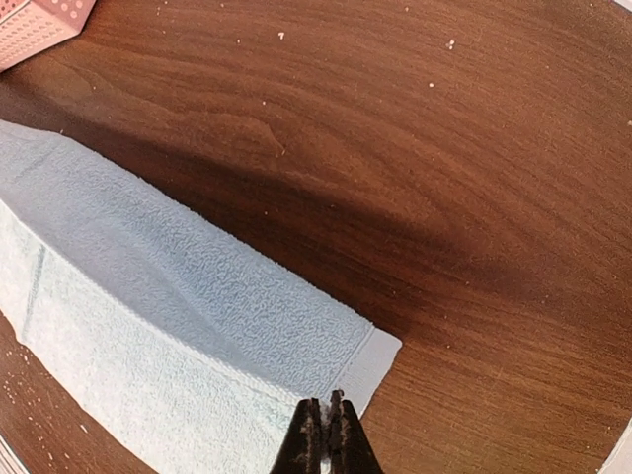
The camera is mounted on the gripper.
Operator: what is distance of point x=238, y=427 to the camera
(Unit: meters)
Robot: Its depth is about 0.162 meters.
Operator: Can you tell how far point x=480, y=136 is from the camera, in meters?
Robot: The depth is 0.170 meters.
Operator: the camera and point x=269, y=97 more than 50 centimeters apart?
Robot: No.
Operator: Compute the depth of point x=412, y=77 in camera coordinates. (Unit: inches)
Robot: Approximately 7.1 inches.
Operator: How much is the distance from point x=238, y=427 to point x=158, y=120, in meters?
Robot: Approximately 0.210 meters.
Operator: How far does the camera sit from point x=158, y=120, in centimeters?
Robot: Point x=158, y=120 sits about 21.5 centimeters away.
